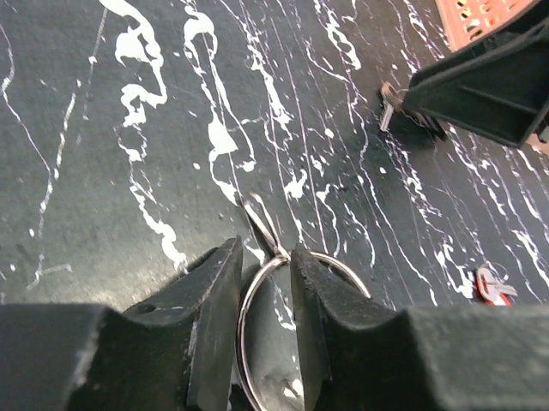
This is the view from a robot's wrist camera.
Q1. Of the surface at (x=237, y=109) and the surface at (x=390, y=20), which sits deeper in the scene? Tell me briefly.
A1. The surface at (x=390, y=20), by depth.

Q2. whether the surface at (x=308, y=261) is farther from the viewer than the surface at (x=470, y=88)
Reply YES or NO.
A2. NO

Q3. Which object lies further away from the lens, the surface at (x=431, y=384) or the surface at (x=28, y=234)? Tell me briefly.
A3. The surface at (x=28, y=234), I'd say.

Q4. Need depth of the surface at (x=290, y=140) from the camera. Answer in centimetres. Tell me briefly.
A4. Around 19.7cm.

